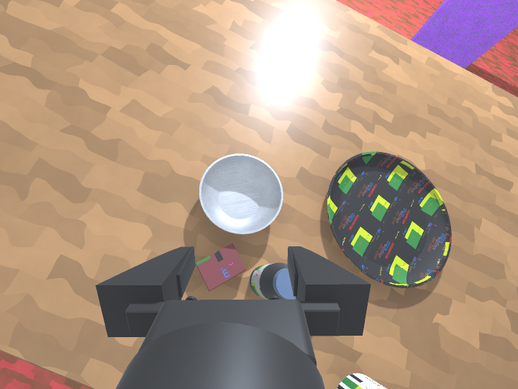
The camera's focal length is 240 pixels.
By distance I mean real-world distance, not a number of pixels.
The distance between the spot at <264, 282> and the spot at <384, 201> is 29.3 cm.
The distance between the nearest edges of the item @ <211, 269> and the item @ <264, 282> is 1.2 cm.
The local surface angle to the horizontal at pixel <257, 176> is 38°.
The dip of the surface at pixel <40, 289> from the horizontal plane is 0°.
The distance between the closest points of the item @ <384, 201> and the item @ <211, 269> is 14.9 cm.
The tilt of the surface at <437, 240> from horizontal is 26°.
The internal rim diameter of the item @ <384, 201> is 23.0 cm.
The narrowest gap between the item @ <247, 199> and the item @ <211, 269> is 1.3 cm.
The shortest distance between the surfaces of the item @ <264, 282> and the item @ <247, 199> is 4.6 cm.
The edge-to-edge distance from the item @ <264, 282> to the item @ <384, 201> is 10.4 cm.
